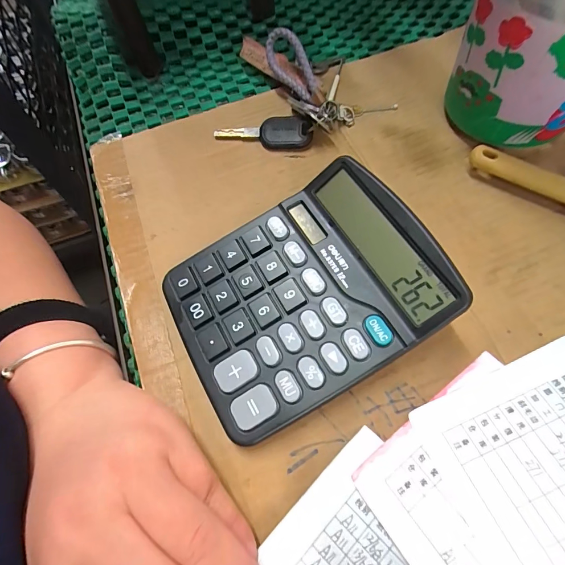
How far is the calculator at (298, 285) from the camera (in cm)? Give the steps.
Opposite edges: (195, 372), (421, 222)
Physical size ≈ 15.4 cm
Apparent size = √((421 − 195)² + (372 − 222)²) = 271 px
Focal length ≈ 350 px
Distance from the camera = focal length × physical size ÷ apparent size = 350 × 15.4 ÷ 271 = 19.9 cm
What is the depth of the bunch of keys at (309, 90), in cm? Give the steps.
Opposite edges: (214, 137), (397, 107)
Physical size ≈ 15.2 cm
Apparent size = √((397 − 214)² + (137 − 107)²) = 185 px
Distance from the camera = focal length × physical size ÷ apparent size = 350 × 15.2 ÷ 185 = 28.8 cm
